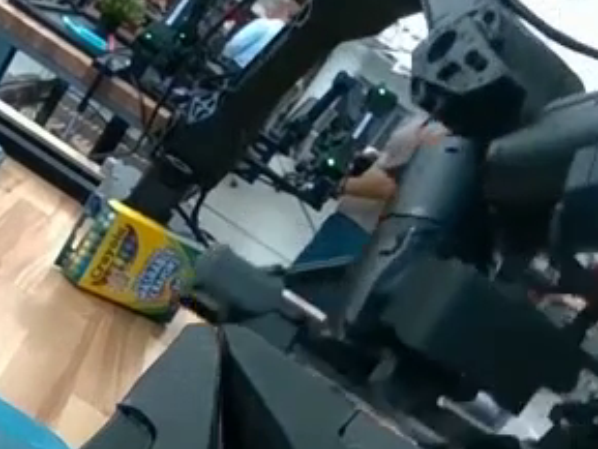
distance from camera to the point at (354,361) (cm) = 29.2
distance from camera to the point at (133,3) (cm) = 238.9
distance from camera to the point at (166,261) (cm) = 57.5
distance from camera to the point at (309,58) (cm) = 61.6
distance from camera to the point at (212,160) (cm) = 72.7
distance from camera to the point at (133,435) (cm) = 6.5
